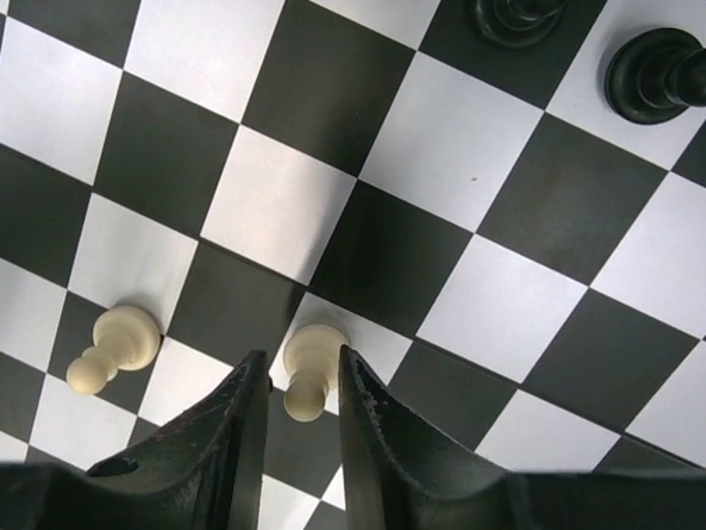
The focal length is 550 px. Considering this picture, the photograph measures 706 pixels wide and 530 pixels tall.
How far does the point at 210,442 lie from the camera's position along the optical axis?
8.3cm

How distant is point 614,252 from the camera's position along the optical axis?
5.98 inches

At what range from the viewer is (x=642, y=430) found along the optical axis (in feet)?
0.555

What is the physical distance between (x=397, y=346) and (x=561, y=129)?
0.075 m

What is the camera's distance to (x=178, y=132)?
15.2 cm

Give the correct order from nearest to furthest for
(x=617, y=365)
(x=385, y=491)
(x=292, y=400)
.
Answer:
(x=385, y=491) → (x=292, y=400) → (x=617, y=365)

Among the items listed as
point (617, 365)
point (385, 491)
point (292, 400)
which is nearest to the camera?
point (385, 491)

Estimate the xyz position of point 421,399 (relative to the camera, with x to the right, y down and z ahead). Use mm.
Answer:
(21, 42, 172)

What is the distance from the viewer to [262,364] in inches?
5.07

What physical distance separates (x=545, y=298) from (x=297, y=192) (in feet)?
0.250

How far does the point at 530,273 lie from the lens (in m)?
0.156

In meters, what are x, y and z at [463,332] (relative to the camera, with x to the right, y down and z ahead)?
(0.032, 0.020, 0.163)

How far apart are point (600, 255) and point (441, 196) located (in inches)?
1.82

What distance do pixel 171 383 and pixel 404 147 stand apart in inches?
4.24

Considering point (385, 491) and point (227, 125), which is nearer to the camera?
point (385, 491)

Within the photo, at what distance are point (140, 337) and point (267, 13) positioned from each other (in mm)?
100

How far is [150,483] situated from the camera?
64mm

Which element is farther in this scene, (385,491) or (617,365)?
(617,365)

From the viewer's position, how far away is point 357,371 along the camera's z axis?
123mm

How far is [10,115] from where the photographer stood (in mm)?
154

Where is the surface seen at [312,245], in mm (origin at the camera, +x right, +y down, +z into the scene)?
(-12, -6, 159)
